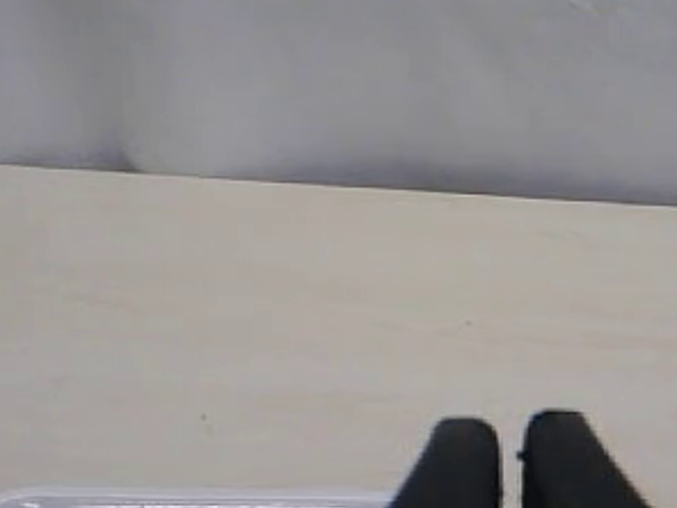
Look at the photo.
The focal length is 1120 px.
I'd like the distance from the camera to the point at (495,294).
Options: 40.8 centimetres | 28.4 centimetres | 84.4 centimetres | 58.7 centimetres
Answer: 58.7 centimetres
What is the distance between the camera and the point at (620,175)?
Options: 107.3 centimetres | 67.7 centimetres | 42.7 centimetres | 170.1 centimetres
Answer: 67.7 centimetres
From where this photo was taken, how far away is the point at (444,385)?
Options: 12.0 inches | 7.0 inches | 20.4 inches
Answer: 20.4 inches
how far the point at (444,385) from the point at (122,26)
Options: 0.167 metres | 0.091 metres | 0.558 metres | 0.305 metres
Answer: 0.305 metres
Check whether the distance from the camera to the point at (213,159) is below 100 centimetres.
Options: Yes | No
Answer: Yes
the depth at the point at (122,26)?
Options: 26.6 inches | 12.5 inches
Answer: 26.6 inches
